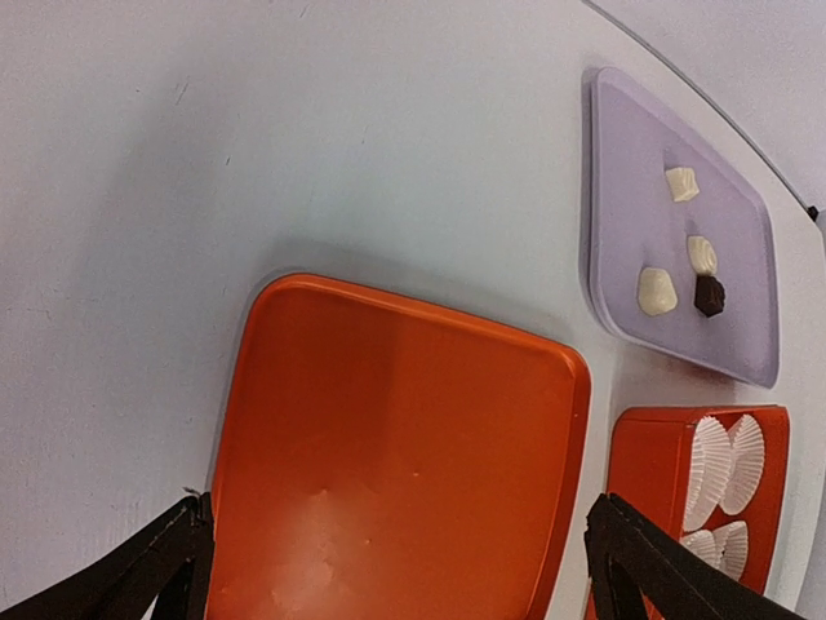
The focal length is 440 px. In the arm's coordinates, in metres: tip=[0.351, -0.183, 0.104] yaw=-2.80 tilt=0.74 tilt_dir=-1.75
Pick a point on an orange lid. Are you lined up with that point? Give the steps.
Orange lid: at (387, 452)
Where the gripper would land if it went straight down: (308, 462)
Gap right in the image ≈ 0.036 m
Gap up in the image ≈ 0.003 m
Image right, in the arm's axes = (cos(yaw), sin(yaw)) = (cos(-2.80), sin(-2.80)) = (-0.942, -0.335)
Image up, in the arm's axes = (-sin(yaw), cos(yaw)) = (0.335, -0.942)
Move = gap right × image right + gap up × image up = 0.036 × (-0.942, -0.335) + 0.003 × (0.335, -0.942) = (-0.033, -0.015) m
New position = tip + move = (0.351, -0.183) + (-0.033, -0.015) = (0.318, -0.198) m
Length of the move = √((-0.033)² + (-0.015)²) = 0.036 m
Lined up (within 0.02 m)? 0.036 ≥ 0.02, so no
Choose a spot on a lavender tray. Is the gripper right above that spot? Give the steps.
Lavender tray: at (620, 155)
Where the gripper would land if it went straight down: (308, 462)
Gap right in the image ≈ 0.215 m
Gap up in the image ≈ 0.195 m
Image right, in the arm's axes = (cos(yaw), sin(yaw)) = (cos(-2.80), sin(-2.80)) = (-0.942, -0.335)
Image up, in the arm's axes = (-sin(yaw), cos(yaw)) = (0.335, -0.942)
Move = gap right × image right + gap up × image up = 0.215 × (-0.942, -0.335) + 0.195 × (0.335, -0.942) = (-0.137, -0.256) m
New position = tip + move = (0.351, -0.183) + (-0.137, -0.256) = (0.214, -0.439) m
Length of the move = √((-0.137)² + (-0.256)²) = 0.290 m
Lined up (within 0.02 m)? 0.290 ≥ 0.02, so no
